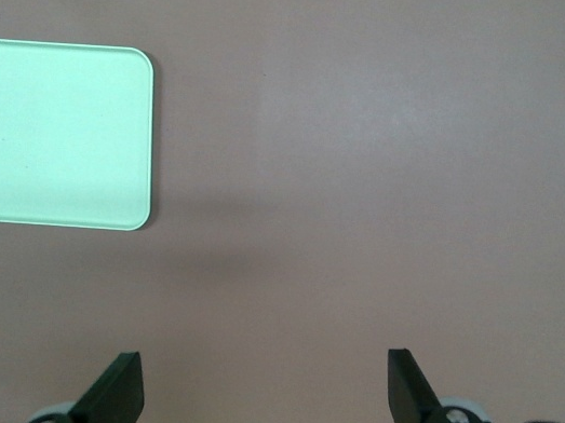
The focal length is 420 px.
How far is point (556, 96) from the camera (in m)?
0.597
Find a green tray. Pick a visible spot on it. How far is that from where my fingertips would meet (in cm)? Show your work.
Where the fingertips would meet: at (265, 356), depth ≈ 16.4 cm
Green tray: at (49, 119), depth ≈ 61.2 cm
Ahead = object depth − fingertip depth = 61.2 − 16.4 = 44.8 cm
Right of the fingertips ≈ -34.9 cm
Down from the fingertips ≈ -18.6 cm
Distance = √(ahead² + right² + down²) = √(44.8² + (-34.9)² + (-18.6)²) = 59.8 cm
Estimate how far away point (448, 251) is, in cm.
63.1
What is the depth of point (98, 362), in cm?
66.8
